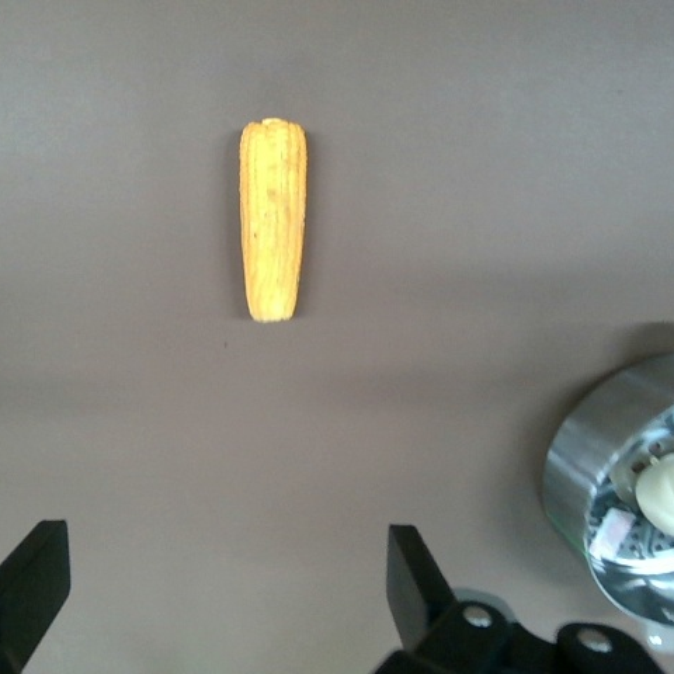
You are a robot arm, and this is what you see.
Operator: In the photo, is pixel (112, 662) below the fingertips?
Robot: Yes.
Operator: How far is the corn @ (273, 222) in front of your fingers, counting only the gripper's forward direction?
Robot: The corn @ (273, 222) is 0.262 m ahead.
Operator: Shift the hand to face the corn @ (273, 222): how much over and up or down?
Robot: Move 0.016 m right and 0.118 m up.
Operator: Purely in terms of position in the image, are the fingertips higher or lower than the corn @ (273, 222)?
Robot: In the image, the fingertips appear lower than the corn @ (273, 222).
